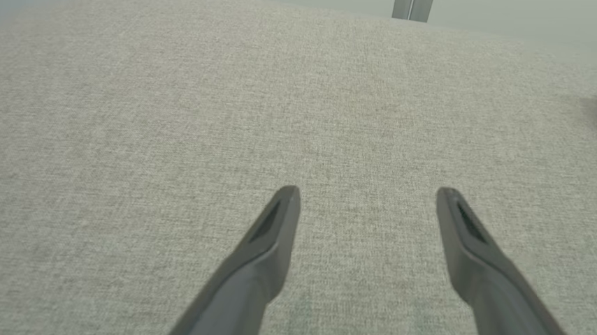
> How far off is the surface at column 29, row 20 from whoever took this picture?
approximately 32.9 cm
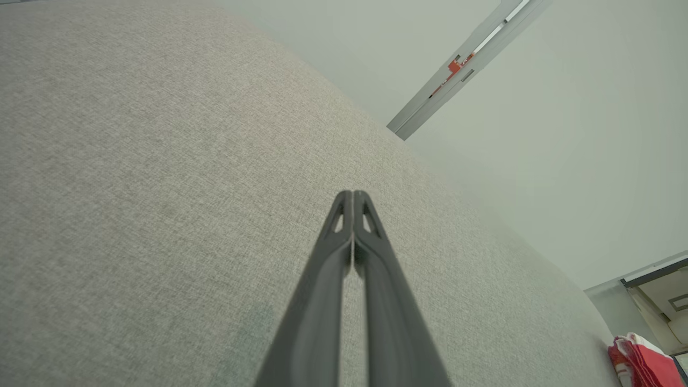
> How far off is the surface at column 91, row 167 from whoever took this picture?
approximately 14.3 cm
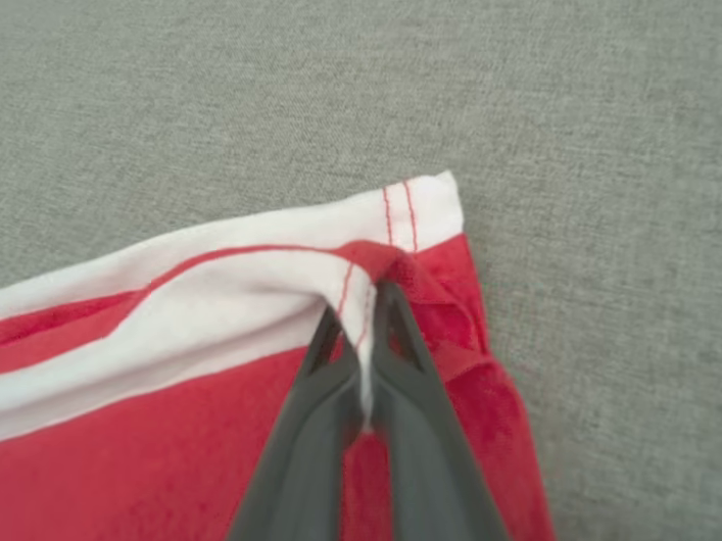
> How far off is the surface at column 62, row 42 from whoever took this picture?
approximately 20.2 cm
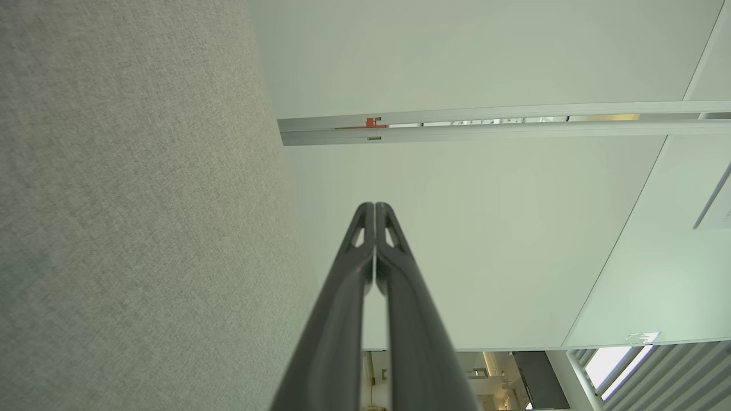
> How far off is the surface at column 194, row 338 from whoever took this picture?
approximately 20.1 cm
